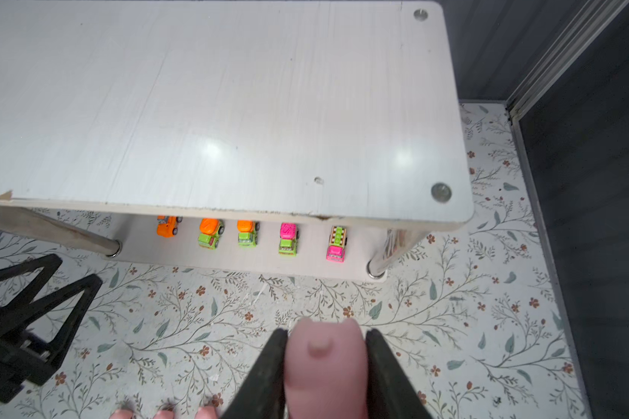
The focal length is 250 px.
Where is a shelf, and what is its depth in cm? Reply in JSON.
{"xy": [213, 94], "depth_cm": 19.7}
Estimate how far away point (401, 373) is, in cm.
7.0
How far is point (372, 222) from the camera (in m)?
0.160
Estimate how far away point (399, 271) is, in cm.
47.9
